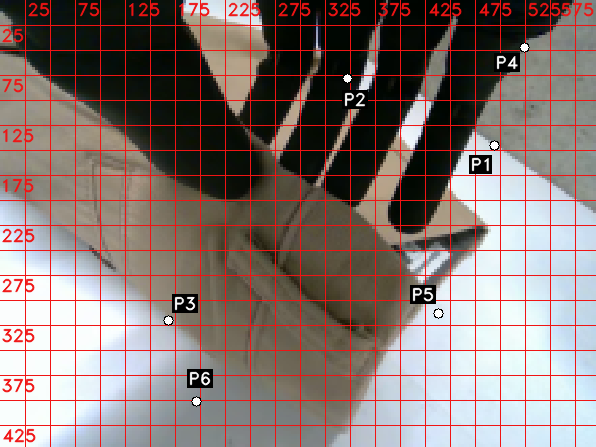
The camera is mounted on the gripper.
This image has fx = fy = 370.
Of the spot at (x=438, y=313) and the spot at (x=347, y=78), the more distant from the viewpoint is the spot at (x=438, y=313).
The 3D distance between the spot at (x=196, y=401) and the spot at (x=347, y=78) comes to 14.9 cm.
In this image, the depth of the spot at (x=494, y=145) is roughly 63.3 cm.
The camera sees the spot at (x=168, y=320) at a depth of 18.2 cm.
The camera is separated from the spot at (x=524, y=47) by 56.6 cm.
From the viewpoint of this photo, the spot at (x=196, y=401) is 16.2 cm away.
